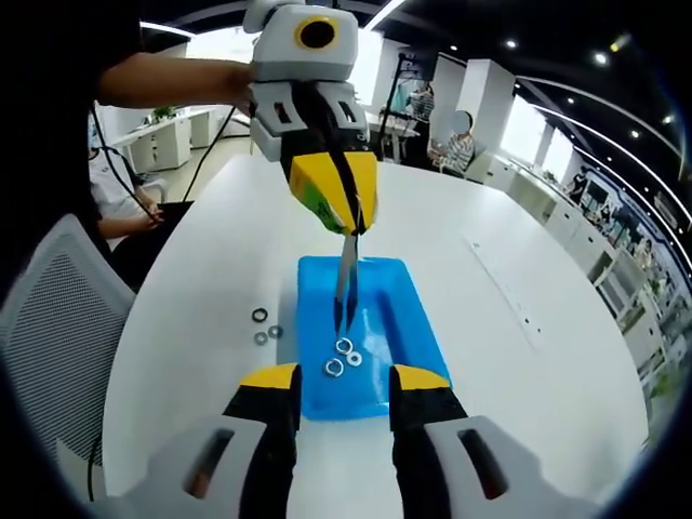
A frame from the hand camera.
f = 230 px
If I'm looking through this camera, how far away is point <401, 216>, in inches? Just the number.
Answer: 18.4
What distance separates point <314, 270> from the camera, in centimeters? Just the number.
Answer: 25.3
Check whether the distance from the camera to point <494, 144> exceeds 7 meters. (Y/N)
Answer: N
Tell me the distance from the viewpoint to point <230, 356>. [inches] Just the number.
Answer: 7.7
